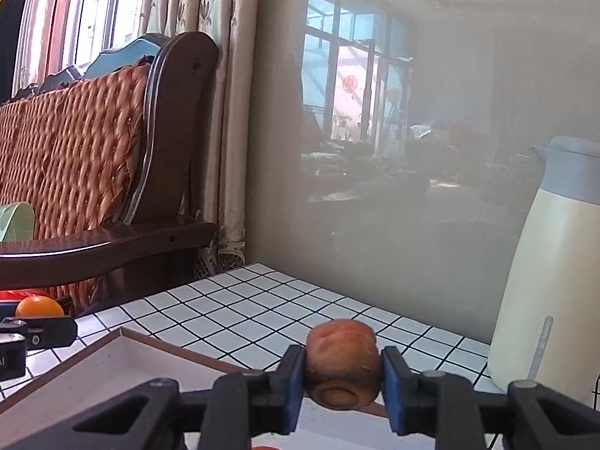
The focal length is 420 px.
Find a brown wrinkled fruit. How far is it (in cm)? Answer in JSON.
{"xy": [342, 376], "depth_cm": 12.8}
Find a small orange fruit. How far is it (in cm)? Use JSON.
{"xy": [33, 305], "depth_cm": 20.1}
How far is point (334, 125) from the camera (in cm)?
63.0
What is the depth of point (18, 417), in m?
0.24
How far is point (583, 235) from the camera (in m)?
0.34
